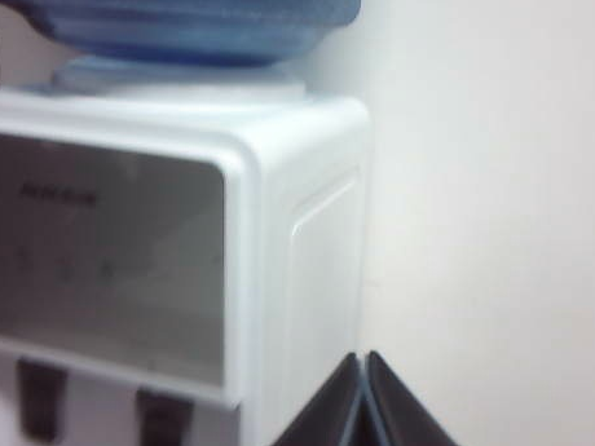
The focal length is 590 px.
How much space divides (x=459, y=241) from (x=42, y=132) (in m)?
0.366

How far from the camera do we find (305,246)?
0.416 meters

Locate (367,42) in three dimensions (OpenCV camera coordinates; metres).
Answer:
(0.063, -0.163, 0.523)

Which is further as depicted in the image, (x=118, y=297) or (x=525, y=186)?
(x=525, y=186)

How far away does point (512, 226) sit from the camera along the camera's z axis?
0.530 metres

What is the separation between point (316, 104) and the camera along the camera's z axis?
450mm

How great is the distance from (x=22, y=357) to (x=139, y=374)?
0.306ft

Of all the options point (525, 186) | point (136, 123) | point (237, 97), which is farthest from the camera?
point (525, 186)

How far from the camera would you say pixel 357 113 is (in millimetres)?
507

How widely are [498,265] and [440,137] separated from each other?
0.442 ft

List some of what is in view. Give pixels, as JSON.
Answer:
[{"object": "water dispenser", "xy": [151, 254]}]

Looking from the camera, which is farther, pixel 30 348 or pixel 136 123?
pixel 30 348

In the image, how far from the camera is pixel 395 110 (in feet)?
1.750

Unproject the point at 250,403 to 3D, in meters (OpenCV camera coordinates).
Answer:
(-0.030, 0.115, 0.381)

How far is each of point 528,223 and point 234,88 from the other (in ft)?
0.982

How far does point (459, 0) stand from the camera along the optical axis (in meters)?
0.486

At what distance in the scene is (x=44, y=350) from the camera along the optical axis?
41.1 cm

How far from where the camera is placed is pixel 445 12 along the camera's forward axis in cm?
49.3
